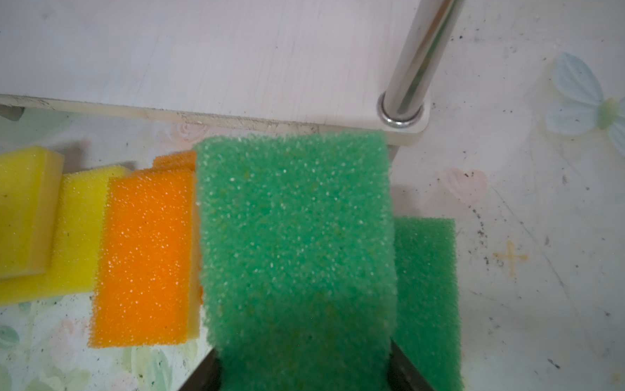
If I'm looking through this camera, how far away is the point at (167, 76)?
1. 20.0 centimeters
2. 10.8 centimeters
1.

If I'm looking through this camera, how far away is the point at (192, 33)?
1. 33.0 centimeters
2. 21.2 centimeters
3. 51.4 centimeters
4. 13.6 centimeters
2.

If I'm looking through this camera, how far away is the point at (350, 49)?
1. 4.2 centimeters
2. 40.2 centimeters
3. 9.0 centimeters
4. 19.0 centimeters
4.

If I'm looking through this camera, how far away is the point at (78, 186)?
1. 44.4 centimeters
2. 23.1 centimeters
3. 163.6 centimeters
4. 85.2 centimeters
2.

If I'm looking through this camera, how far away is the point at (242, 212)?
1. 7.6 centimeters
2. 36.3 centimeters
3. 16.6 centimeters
1.

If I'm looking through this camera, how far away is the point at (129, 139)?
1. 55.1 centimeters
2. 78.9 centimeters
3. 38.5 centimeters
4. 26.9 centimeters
4.

